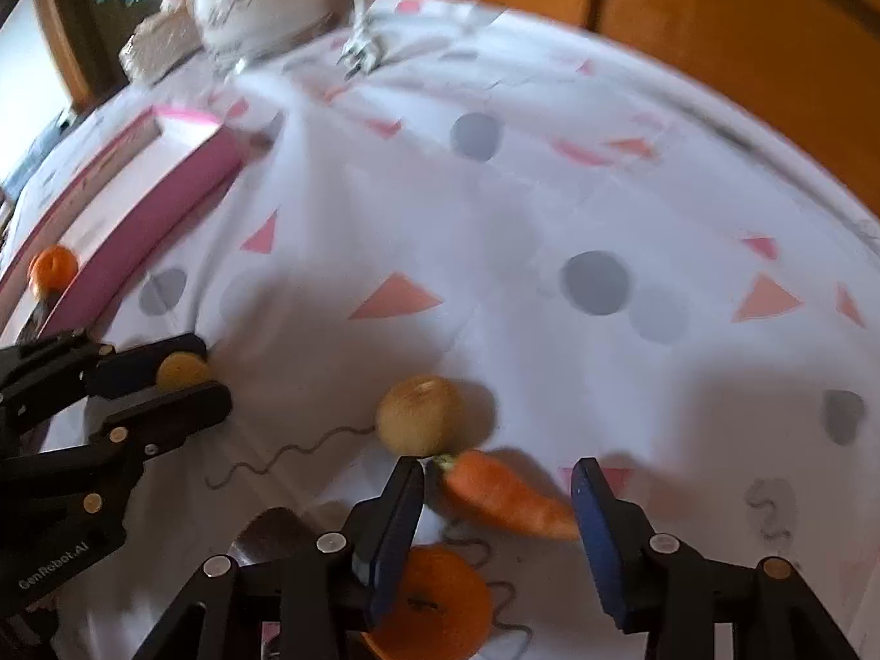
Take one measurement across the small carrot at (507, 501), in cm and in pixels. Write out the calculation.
Actual size: about 1.8 cm
Endpoints: (494, 526), (522, 475)
Apparent size = sqrt((522 - 494)^2 + (526 - 475)^2) = 58 px
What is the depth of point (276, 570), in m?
0.069
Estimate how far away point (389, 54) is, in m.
0.251
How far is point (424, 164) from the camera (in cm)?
18.2
